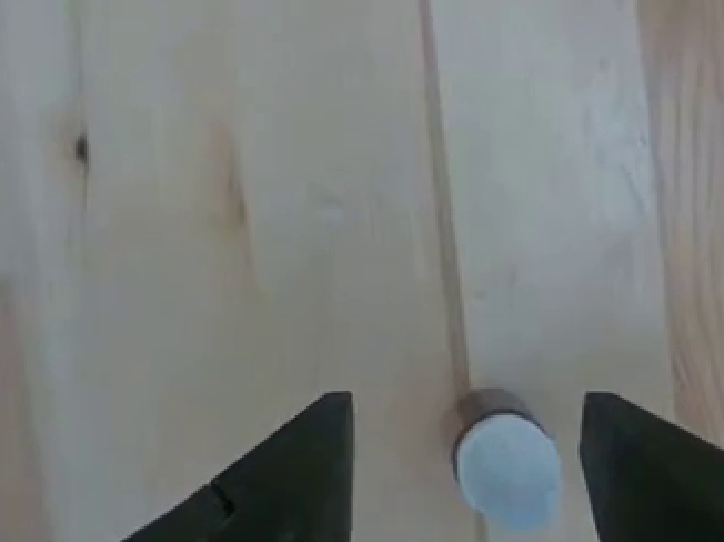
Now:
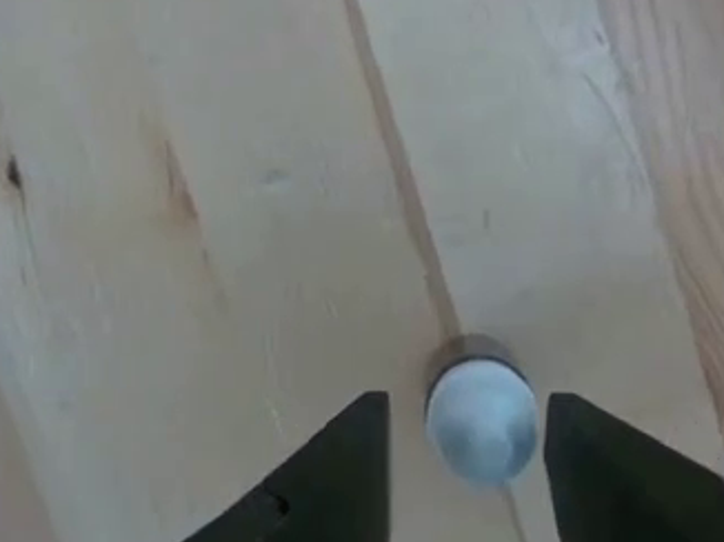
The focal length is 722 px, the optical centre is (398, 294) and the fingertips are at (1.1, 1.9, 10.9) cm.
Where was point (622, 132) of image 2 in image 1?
[648, 227]
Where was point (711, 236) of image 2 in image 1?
[708, 334]
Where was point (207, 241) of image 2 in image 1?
[253, 249]
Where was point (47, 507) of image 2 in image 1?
[43, 474]
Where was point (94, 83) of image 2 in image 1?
[177, 82]
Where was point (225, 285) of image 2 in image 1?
[262, 295]
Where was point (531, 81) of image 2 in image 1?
[577, 165]
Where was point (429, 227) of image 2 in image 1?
[460, 276]
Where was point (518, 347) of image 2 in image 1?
[531, 403]
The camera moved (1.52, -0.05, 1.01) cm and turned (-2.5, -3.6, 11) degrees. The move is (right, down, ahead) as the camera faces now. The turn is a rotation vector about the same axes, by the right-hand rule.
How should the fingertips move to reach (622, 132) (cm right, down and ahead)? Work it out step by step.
Same point in image 1: (648, 227)
Lens distortion: small
Without the rotation = (648, 227) rotated by (2.5, 3.6, -11) degrees = (680, 141)
Disparity in x = 680 − 622 = 58 px
Pixels from centre = 680 − 398 = 282 px
Depth = (focal length × move right − pixels from centre × move ahead) ÷ disparity = (722 × 1.52 − 282 × 1.01) ÷ 58 = (1097.44 − 284.82) ÷ 58 = 812.62 ÷ 58 = 14.0 cm
Right of the camera = (x − centre x) × depth ÷ focal length = (622 − 398) × 14.0 ÷ 722 = 4.3 cm
Down from the camera = (y − centre y) × depth ÷ focal length = (132 − 294) × 14.0 ÷ 722 = -3.1 cm
Offset = (right, down, depth) − fingertips = (4.3, -3.1, 14.0) − (1.1, 1.9, 10.9) = (3.2, -5.0, 3.1) cm
Would the fingertips close on that exact spot? no
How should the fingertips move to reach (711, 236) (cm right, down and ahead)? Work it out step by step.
Same point in image 1: (708, 334)
Lens distortion: small
Without the rotation = (708, 334) rotated by (2.5, 3.6, -11) degrees = (762, 237)
Disparity in x = 762 − 711 = 51 px
Pixels from centre = 762 − 398 = 364 px
Depth = (focal length × move right − pixels from centre × move ahead) ÷ disparity = (722 × 1.52 − 364 × 1.01) ÷ 51 = (1097.44 − 367.64) ÷ 51 = 729.8 ÷ 51 = 14.3 cm
Right of the camera = (x − centre x) × depth ÷ focal length = (711 − 398) × 14.3 ÷ 722 = 6.2 cm
Down from the camera = (y − centre y) × depth ÷ focal length = (236 − 294) × 14.3 ÷ 722 = -1.1 cm
Offset = (right, down, depth) − fingertips = (6.2, -1.1, 14.3) − (1.1, 1.9, 10.9) = (5.1, -3.0, 3.4) cm
Would the fingertips close on that exact spot? no
